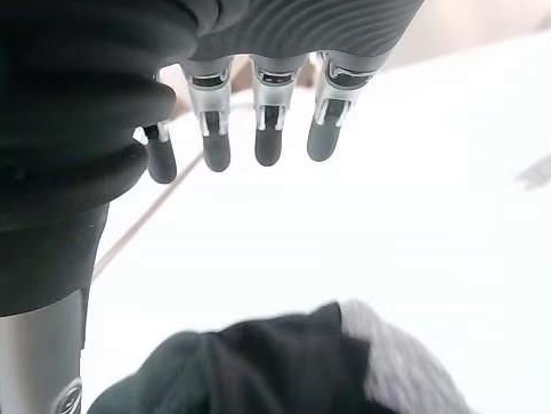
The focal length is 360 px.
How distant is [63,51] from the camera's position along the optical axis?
4.4 centimetres

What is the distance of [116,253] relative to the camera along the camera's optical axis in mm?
683

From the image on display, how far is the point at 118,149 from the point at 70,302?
32 mm

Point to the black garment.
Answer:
(260, 405)

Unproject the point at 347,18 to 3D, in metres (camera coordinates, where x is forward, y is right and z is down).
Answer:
(0.088, 0.016, -0.043)

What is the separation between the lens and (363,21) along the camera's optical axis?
90 mm

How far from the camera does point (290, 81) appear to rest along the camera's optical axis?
0.453 ft

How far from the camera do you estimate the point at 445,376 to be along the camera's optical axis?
0.654ft

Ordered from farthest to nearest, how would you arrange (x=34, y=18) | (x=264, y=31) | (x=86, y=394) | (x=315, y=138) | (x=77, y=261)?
(x=86, y=394) > (x=315, y=138) > (x=264, y=31) > (x=77, y=261) > (x=34, y=18)

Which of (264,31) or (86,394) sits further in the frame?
(86,394)

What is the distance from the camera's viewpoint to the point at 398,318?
0.776 ft

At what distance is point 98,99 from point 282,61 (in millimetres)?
68

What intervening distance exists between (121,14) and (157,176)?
117 millimetres

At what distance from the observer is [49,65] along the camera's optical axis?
0.143 ft

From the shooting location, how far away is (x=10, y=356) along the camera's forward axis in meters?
0.060

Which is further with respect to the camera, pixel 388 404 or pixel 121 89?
pixel 388 404

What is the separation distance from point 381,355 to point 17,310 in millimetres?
211

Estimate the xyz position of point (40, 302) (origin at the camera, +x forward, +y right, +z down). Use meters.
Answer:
(0.059, -0.042, 0.017)
